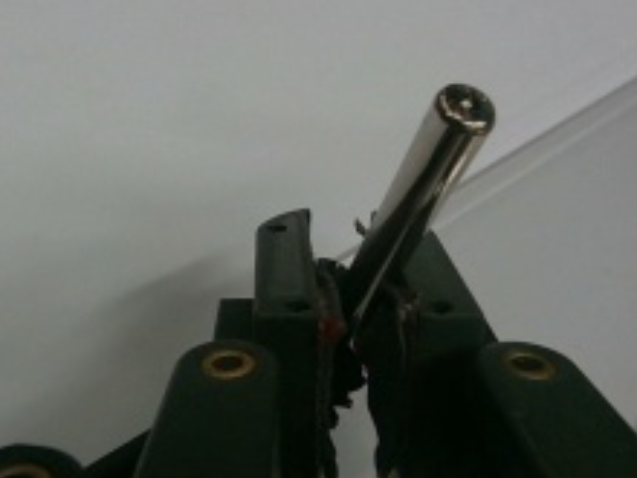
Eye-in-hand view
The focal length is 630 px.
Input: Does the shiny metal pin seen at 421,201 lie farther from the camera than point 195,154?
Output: No.
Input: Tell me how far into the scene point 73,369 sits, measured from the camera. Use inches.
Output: 4.2 inches.
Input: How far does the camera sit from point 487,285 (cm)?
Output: 14.3 centimeters.
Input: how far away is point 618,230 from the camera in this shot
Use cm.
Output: 16.6 centimeters.
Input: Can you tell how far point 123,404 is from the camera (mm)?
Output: 105 millimeters.
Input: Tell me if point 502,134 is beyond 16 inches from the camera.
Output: No.
